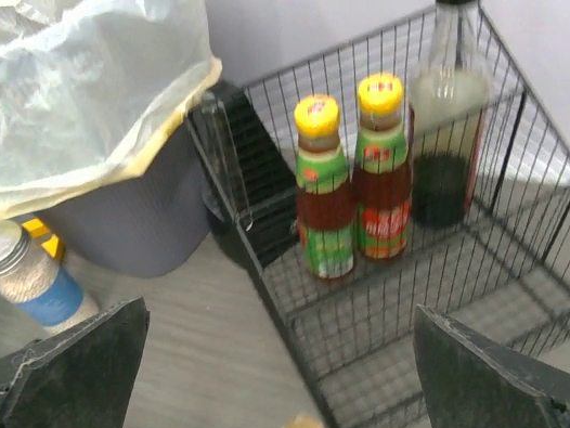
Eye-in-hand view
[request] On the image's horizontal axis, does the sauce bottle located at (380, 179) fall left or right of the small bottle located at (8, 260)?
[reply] right
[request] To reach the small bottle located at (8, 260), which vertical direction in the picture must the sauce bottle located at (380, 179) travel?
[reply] down
